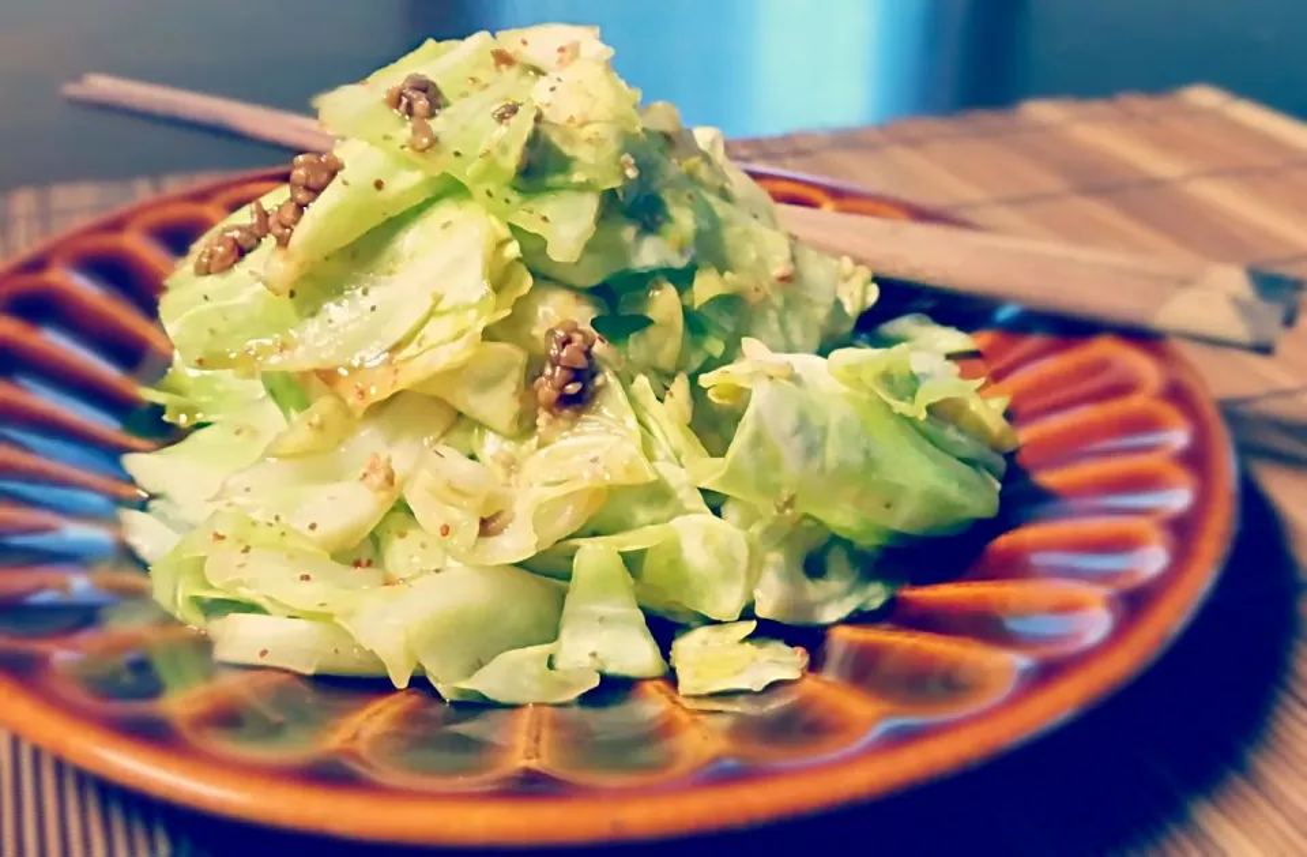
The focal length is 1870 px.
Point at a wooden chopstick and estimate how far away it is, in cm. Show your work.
Location: (901, 247)
Opposite edges: (72, 85), (1292, 323)
Size in pixels = √((1292 - 72)² + (323 - 85)²) = 1243 px
Physical size ≈ 21.3 cm
Distance from the camera = focal length × physical size / size in pixels = 1870 × 21.3 / 1243 = 32.0 cm
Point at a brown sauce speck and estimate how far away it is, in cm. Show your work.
Location: (567, 369)
Opposite edges: (557, 414), (576, 323)
Size in pixels = √((576 - 557)² + (414 - 323)²) = 93 px
Physical size ≈ 1.3 cm
Distance from the camera = focal length × physical size / size in pixels = 1870 × 1.3 / 93 = 26.1 cm
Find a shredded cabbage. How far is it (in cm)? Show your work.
Location: (481, 461)
Opposite edges: (147, 386), (1005, 420)
Size in pixels = √((1005 - 147)² + (420 - 386)²) = 859 px
Physical size ≈ 12.5 cm
Distance from the camera = focal length × physical size / size in pixels = 1870 × 12.5 / 859 = 27.2 cm
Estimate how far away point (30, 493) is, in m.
0.27
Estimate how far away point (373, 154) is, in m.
0.28
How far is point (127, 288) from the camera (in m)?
0.33
